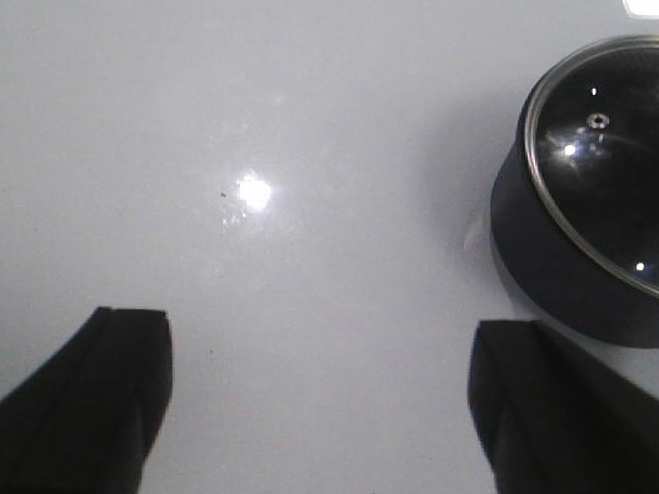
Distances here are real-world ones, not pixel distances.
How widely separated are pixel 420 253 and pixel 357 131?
0.102 m

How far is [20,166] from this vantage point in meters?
0.415

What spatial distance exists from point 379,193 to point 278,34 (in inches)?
6.28

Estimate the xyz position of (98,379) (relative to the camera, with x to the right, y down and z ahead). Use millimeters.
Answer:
(-33, 19, 89)

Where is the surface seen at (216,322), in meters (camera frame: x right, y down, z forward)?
(-0.068, 0.045, 0.375)

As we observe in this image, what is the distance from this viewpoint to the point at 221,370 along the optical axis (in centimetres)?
36.3

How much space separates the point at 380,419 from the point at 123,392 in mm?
285

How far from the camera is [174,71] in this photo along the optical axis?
0.453 metres

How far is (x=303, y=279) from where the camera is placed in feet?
1.273

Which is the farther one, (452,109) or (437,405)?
(452,109)

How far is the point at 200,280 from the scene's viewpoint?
38.5 centimetres

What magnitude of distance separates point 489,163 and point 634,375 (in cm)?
16.1

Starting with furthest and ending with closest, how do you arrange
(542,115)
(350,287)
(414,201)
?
(414,201) → (350,287) → (542,115)

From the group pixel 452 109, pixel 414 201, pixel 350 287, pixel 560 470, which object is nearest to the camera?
pixel 560 470

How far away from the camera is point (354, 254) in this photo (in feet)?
1.300

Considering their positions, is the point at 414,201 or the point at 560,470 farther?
the point at 414,201

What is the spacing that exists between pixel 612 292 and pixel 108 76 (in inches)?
14.39

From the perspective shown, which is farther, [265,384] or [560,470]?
[265,384]

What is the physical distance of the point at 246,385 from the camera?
1.182ft

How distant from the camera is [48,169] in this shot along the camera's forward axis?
415 mm

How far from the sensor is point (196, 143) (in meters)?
0.428

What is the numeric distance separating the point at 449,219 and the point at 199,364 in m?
0.184

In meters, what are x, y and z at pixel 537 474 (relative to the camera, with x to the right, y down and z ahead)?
(0.027, 0.029, 0.082)
